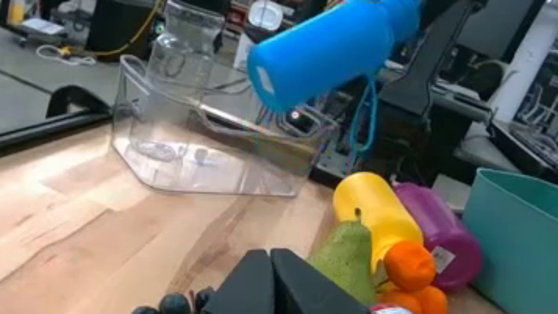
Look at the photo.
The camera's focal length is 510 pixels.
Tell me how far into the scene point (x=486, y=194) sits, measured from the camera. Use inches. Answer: 23.1
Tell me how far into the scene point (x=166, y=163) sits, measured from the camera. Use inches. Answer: 21.6
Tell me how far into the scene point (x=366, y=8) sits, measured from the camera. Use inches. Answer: 20.4
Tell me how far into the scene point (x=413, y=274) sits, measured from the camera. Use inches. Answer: 17.2
